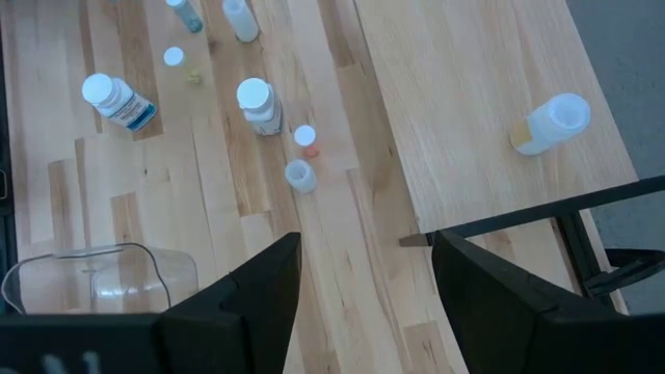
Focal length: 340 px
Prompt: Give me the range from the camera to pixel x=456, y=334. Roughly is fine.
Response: 9 centimetres

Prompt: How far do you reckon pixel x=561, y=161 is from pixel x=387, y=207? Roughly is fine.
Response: 21 centimetres

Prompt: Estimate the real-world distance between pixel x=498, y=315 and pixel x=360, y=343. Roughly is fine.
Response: 39 centimetres

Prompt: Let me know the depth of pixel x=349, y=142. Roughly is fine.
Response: 47 centimetres

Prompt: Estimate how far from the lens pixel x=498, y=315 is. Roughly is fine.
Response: 7 centimetres

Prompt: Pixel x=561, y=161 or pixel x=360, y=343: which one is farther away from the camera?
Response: pixel x=360, y=343

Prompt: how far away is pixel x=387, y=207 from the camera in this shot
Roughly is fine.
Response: 45 centimetres

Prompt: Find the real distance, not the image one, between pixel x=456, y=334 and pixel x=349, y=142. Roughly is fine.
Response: 39 centimetres

